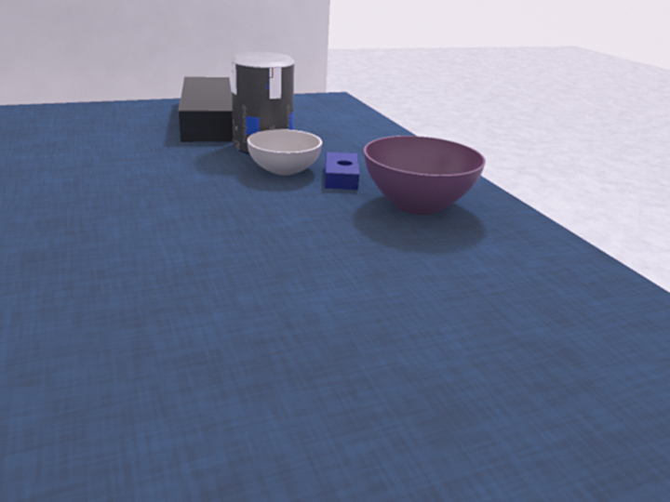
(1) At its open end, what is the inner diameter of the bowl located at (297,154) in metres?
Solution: roughly 0.08 metres
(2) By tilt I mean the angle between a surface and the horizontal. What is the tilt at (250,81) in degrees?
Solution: roughly 90°
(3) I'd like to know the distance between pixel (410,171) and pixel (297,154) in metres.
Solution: roughly 0.12 metres
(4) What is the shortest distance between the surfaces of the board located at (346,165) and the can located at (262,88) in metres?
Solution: roughly 0.06 metres
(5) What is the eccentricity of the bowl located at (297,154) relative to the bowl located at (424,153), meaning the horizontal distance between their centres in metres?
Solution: roughly 0.17 metres
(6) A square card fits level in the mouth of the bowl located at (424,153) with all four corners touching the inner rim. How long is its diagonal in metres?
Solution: roughly 0.11 metres
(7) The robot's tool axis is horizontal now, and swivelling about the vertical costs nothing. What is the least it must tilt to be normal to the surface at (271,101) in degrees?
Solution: roughly 0°
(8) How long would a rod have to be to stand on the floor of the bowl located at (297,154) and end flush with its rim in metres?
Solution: roughly 0.03 metres
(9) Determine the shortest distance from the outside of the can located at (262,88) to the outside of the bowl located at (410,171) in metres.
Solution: roughly 0.14 metres
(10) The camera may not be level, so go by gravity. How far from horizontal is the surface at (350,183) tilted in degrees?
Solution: roughly 90°
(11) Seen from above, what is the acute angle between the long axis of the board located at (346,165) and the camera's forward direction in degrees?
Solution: roughly 2°
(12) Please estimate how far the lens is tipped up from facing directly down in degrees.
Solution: roughly 62°
